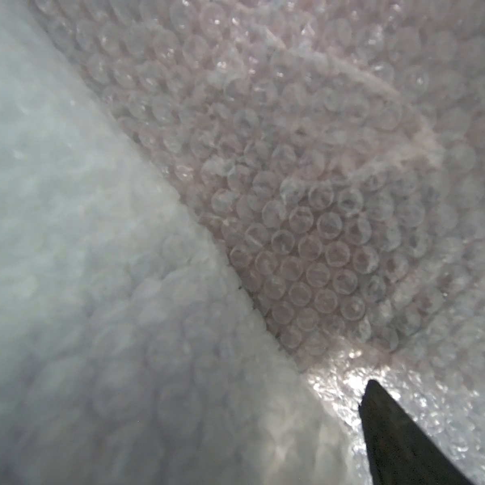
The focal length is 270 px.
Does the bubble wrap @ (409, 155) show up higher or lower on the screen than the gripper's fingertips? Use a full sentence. In the shot, the bubble wrap @ (409, 155) appears higher than the gripper's fingertips.
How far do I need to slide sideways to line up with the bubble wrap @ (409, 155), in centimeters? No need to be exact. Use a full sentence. Measured left/right from the fingertips, the bubble wrap @ (409, 155) sits 5 centimeters right.
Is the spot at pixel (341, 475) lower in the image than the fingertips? Yes.
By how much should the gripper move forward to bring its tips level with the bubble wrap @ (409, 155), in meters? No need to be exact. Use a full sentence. Moving straight along its axis, the tool tip reaches the level of the bubble wrap @ (409, 155) after 0.03 meters.
